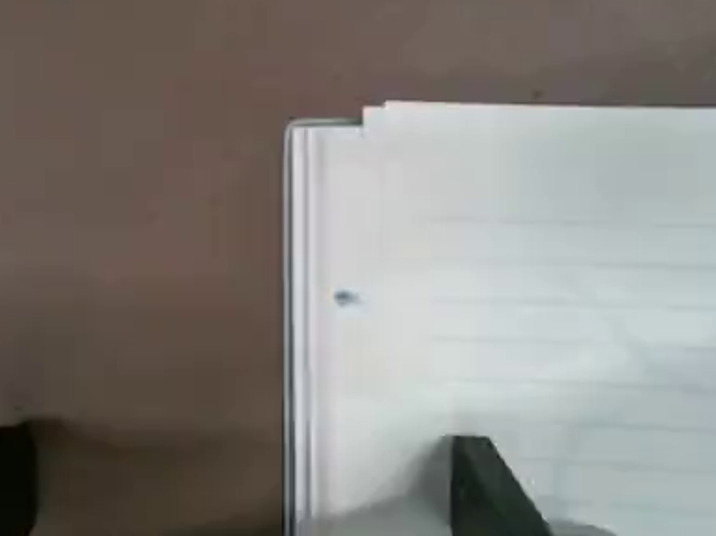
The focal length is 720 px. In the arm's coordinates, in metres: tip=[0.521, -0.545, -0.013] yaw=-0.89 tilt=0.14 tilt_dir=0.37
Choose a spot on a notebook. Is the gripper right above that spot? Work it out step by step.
Notebook: at (626, 295)
Going straight down, the gripper lands at: (247, 441)
Gap right in the image ~ 0.075 m
Gap up in the image ~ 0.033 m
Image right, in the arm's axes = (cos(yaw), sin(yaw)) = (cos(-0.89), sin(-0.89)) = (0.629, -0.777)
Image up, in the arm's axes = (-sin(yaw), cos(yaw)) = (0.777, 0.629)
Move = gap right * image right + gap up * image up = 0.075 * (0.629, -0.777) + 0.033 * (0.777, 0.629) = (0.073, -0.038) m
New position = tip + move = (0.521, -0.545) + (0.073, -0.038) = (0.594, -0.583) m
Length of the move = sqrt(0.073**2 + (-0.038)**2) = 0.082 m
Lined up (within 0.02 m)? 0.082 >= 0.02, so no
